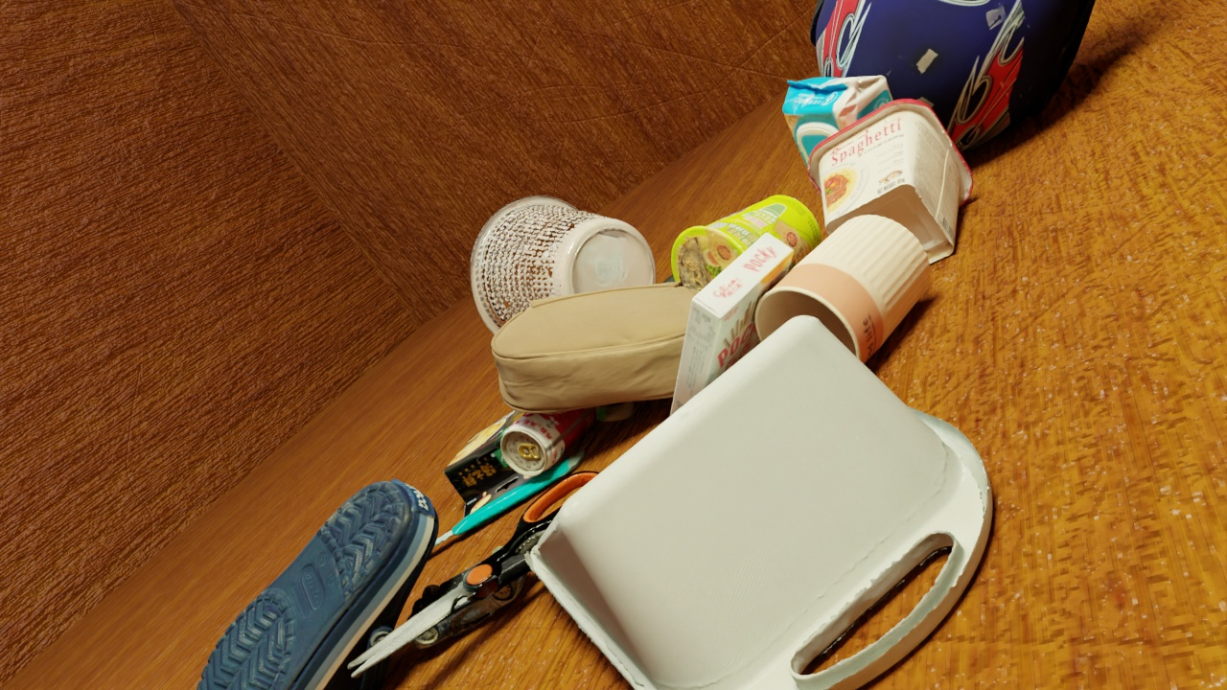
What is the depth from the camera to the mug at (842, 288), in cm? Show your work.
Edges: (763, 340), (893, 220)
Physical span parallel to the image plane ≈ 12.8 cm
Apparent span = √((893 − 763)² + (340 − 220)²) = 177 px
Focal length ≈ 880 px
Distance = focal length × physical span ÷ apparent span = 880 × 12.8 ÷ 177 = 63.6 cm
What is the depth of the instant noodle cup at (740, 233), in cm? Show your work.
Edges: (670, 263), (816, 219)
Physical span parallel to the image plane ≈ 15.0 cm
Apparent span = √((816 − 670)² + (263 − 219)²) = 152 px
Distance = focal length × physical span ÷ apparent span = 880 × 15.0 ÷ 152 = 86.8 cm
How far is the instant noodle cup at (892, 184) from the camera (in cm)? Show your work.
Edges: (810, 176), (971, 177)
Physical span parallel to the image plane ≈ 13.5 cm
Apparent span = √((971 − 810)² + (177 − 176)²) = 161 px
Distance = focal length × physical span ÷ apparent span = 880 × 13.5 ÷ 161 = 73.8 cm
